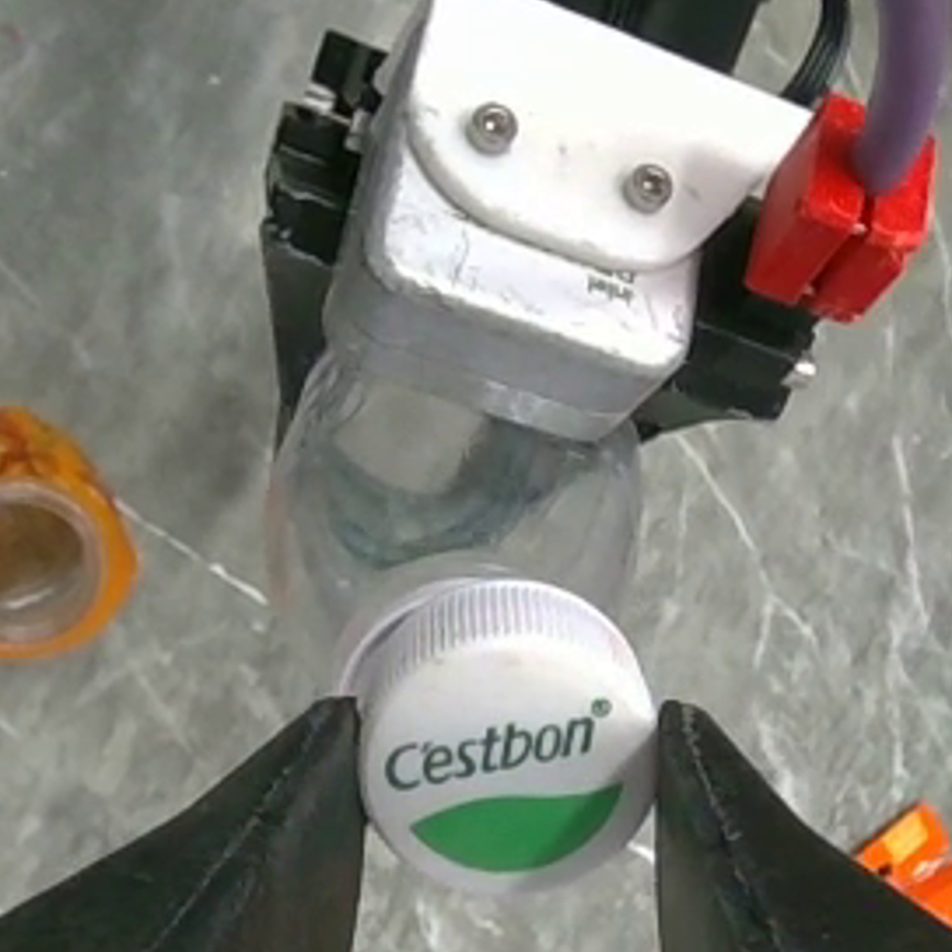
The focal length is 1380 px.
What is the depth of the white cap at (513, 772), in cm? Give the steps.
Actual size ≈ 3.3 cm
Edges: (475, 580), (536, 886)
Apparent size = sqrt((536 - 475)^2 + (886 - 580)^2) = 312 px
Distance = focal length * actual size / apparent size = 1380 * 3.3 / 312 = 14.6 cm
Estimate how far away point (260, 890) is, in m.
0.097
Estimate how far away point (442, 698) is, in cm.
13.9
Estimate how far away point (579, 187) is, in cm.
16.2
